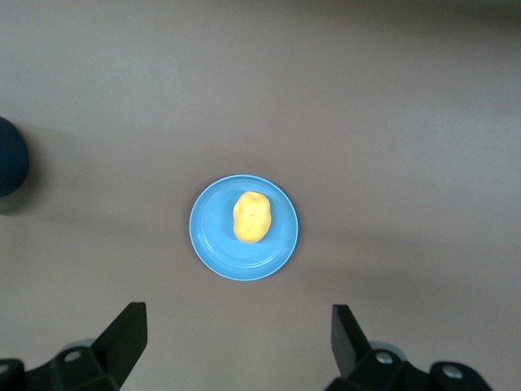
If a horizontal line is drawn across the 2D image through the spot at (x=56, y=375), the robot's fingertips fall above it.
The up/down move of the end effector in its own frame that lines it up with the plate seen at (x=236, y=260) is 0.11 m down.
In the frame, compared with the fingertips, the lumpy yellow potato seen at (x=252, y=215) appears higher.
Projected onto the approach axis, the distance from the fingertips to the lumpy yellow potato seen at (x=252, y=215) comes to 0.38 m.
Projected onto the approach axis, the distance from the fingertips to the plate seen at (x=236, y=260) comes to 0.43 m.
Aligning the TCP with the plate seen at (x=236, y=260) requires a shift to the left.
